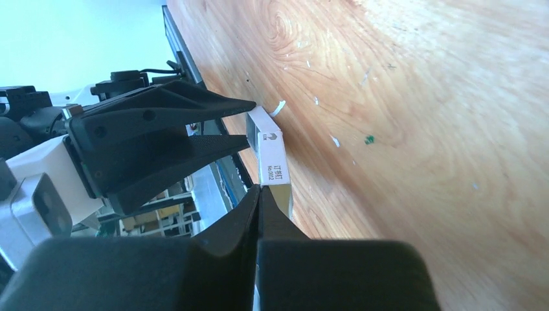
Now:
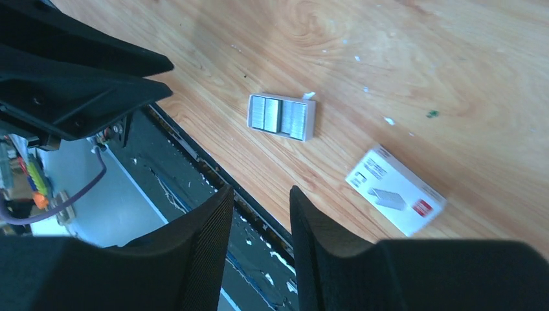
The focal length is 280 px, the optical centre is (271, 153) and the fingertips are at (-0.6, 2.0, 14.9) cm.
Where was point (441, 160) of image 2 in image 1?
[381, 203]
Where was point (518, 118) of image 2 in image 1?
[456, 163]
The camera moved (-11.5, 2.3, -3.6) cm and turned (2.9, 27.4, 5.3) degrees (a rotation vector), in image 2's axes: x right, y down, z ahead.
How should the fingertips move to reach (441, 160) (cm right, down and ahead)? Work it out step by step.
In image 1: (381, 203)
Lens distortion: small
Without the rotation = (381, 203) rotated by (-2.9, -27.4, -5.3) degrees = (247, 210)
Parallax in x = 247 - 441 = -194 px
Pixels from centre = 247 - 271 = -24 px
Depth = (focal length * move right - pixels from centre * move ahead) / parallax = (280 * (-11.5) - (-24) * (-3.6)) / (-194) = (-3220 - 86.4) / (-194) = -3306.4 / (-194) = 17.0 cm
Right of the camera = (x - centre x) * depth / focal length = (441 - 271) * 17.0 / 280 = 10.3 cm
Down from the camera = (y - centre y) * depth / focal length = (160 - 153) * 17.0 / 280 = 0.4 cm
From the fingertips = (right, down, depth) - fingertips = (10.3, 0.4, 17.0) - (-0.6, 2.0, 14.9) = (10.9, -1.6, 2.1) cm
Would the fingertips close on that exact spot? no
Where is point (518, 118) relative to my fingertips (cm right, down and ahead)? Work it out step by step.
In image 1: (456, 163)
Lens distortion: small
Without the rotation = (456, 163) rotated by (-2.9, -27.4, -5.3) degrees = (302, 166)
Parallax in x = 302 - 518 = -216 px
Pixels from centre = 302 - 271 = 31 px
Depth = (focal length * move right - pixels from centre * move ahead) / parallax = (280 * (-11.5) - 31 * (-3.6)) / (-216) = (-3220 - (-111.6)) / (-216) = -3108.4 / (-216) = 14.4 cm
Right of the camera ≈ 12.9 cm
Down from the camera ≈ -1.8 cm
From the fingertips = (right, down, depth) - fingertips = (12.9, -1.8, 14.4) - (-0.6, 2.0, 14.9) = (13.5, -3.8, -0.5) cm
Would the fingertips close on that exact spot? no
